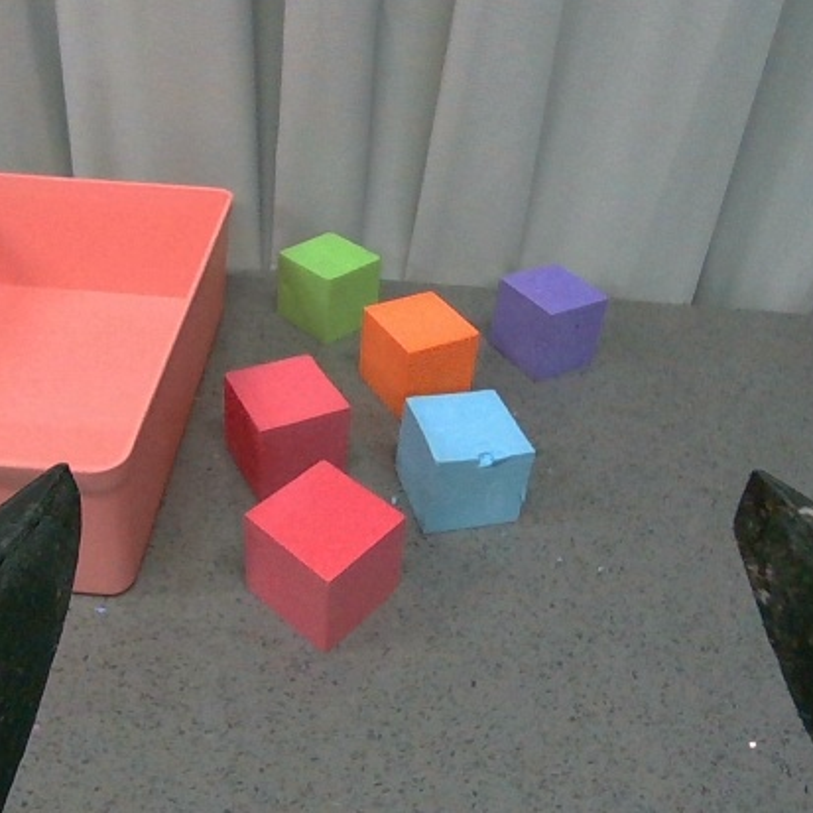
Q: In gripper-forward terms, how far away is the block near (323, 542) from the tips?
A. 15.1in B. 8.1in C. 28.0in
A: B
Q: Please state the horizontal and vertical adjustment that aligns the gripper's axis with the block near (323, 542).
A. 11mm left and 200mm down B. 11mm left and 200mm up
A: A
